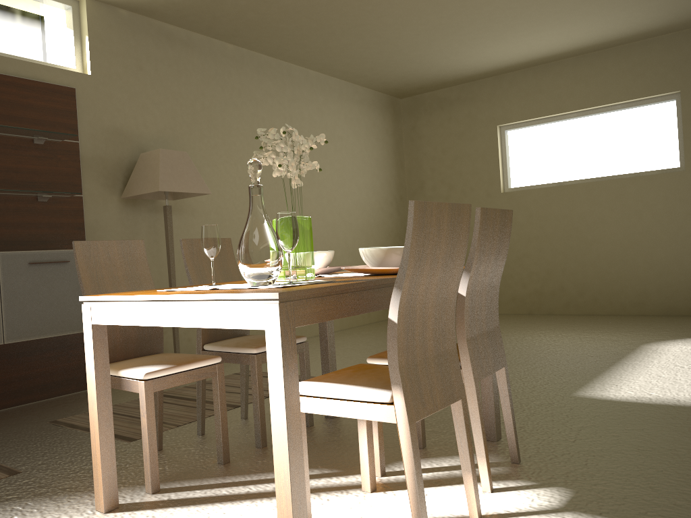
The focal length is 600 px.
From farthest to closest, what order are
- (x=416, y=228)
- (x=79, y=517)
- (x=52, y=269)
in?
(x=52, y=269) > (x=79, y=517) > (x=416, y=228)

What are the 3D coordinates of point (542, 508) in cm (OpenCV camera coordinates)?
(65, 82, 197)

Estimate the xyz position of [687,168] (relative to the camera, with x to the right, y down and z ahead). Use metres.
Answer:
(3.59, -0.95, 6.28)

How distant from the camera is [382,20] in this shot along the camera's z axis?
547cm

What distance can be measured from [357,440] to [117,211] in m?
2.96

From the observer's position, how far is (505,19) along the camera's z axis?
222 inches

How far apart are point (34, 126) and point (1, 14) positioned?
2.72 feet

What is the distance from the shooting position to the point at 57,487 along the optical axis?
246cm

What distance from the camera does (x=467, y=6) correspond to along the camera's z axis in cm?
527

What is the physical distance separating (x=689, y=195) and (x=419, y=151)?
332 centimetres

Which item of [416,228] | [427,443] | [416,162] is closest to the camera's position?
[416,228]

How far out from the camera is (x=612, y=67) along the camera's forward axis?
6671 millimetres

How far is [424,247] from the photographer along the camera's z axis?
171 centimetres

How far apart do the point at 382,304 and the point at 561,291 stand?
18.6ft

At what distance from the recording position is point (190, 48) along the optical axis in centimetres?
541

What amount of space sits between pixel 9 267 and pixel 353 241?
417 centimetres

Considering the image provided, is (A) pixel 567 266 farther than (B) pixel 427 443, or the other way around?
(A) pixel 567 266

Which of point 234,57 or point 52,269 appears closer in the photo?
point 52,269

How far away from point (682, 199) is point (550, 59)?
215 centimetres

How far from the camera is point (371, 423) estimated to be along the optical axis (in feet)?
7.28

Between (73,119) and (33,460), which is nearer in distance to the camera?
(33,460)

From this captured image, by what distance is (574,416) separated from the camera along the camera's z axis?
9.80ft

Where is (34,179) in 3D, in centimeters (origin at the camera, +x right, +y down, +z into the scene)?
(-218, -56, 420)
